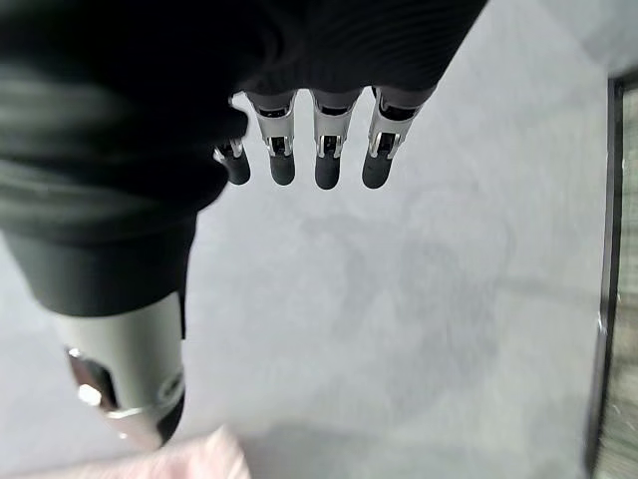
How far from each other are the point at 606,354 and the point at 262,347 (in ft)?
2.04

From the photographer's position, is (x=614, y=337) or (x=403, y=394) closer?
(x=403, y=394)

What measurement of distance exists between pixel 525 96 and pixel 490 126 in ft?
0.29

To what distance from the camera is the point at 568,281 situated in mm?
478

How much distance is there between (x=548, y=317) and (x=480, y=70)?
351mm

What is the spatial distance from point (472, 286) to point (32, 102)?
1.364 feet

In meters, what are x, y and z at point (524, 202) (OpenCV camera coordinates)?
(0.294, -0.070, 0.421)

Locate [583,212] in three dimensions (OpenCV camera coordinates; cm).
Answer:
(44.0, -6.7, 49.4)

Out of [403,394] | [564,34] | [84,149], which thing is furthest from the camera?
[564,34]

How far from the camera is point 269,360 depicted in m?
0.26

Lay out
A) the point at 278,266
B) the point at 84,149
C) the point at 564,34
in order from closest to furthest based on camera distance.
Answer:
the point at 84,149 → the point at 278,266 → the point at 564,34

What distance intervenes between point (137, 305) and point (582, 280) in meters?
0.64

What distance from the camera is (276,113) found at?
133 millimetres

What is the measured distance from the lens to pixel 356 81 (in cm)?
8.9

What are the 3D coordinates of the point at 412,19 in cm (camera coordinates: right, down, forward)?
(2.4, -5.1, 6.8)

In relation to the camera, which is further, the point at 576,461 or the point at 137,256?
the point at 576,461

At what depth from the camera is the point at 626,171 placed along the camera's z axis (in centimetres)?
54.6

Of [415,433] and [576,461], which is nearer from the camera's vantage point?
[415,433]

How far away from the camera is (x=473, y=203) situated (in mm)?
374

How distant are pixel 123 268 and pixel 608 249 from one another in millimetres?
735

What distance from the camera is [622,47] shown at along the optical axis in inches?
18.05

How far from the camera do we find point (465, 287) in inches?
14.66

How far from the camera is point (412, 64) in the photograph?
8.4cm
